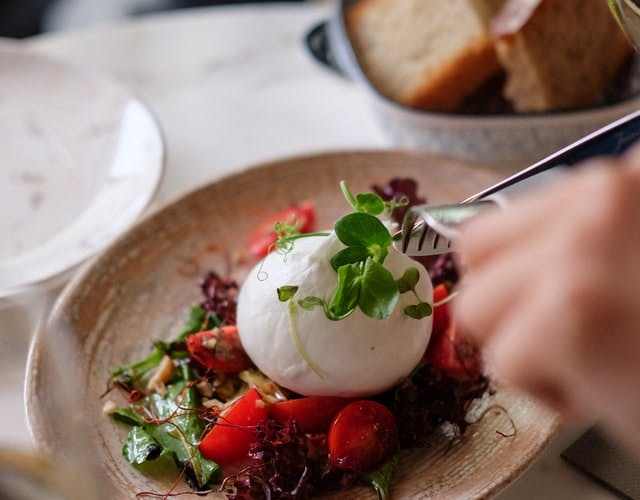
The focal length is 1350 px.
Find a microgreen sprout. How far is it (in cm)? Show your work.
Location: (364, 265)
Edge pixels: (364, 193), (364, 313)
Size in the image = 313 − 193 = 120 px
Real size ≈ 5.0 cm
Depth = focal length × real size / size in the image = 1350 × 5.0 / 120 = 56.2 cm
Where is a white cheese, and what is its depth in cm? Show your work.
Location: (322, 337)
Edge pixels: (238, 299), (422, 353)
Size in the image = √((422 − 238)² + (353 − 299)²) = 192 px
Real size ≈ 8.2 cm
Depth = focal length × real size / size in the image = 1350 × 8.2 / 192 = 57.7 cm
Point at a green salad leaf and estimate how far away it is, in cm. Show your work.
Location: (170, 431)
Edge pixels: (148, 396), (204, 487)
Size in the image = √((204 − 148)² + (487 − 396)²) = 107 px
Real size ≈ 4.6 cm
Depth = focal length × real size / size in the image = 1350 × 4.6 / 107 = 58.0 cm
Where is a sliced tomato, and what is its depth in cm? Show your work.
Location: (309, 412)
Edge pixels: (269, 414), (352, 400)
Size in the image = √((352 − 269)² + (414 − 400)²) = 84 px
Real size ≈ 3.6 cm
Depth = focal length × real size / size in the image = 1350 × 3.6 / 84 = 57.9 cm
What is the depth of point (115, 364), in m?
0.629
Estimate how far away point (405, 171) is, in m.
0.733
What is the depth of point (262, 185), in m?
0.735
